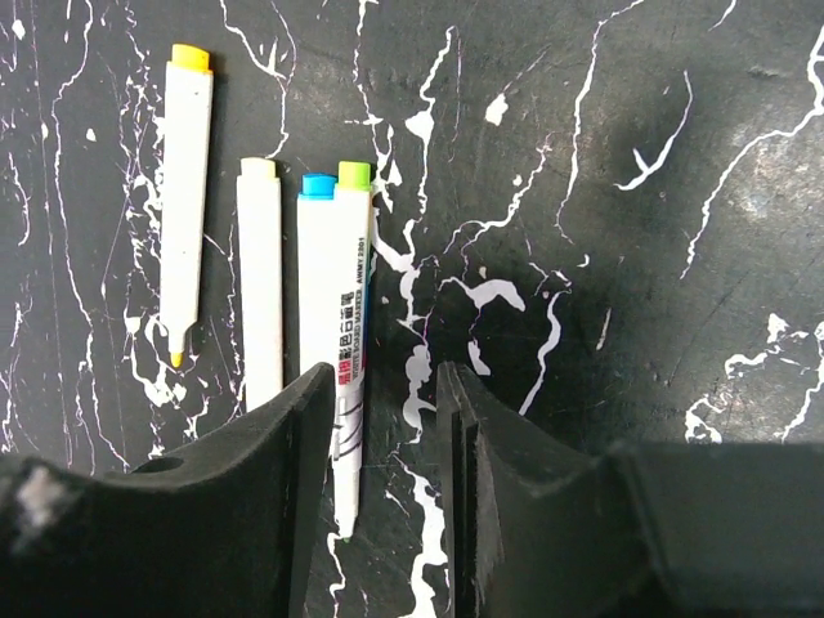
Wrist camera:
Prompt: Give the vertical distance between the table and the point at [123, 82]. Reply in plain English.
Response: It's 0.0 centimeters up.

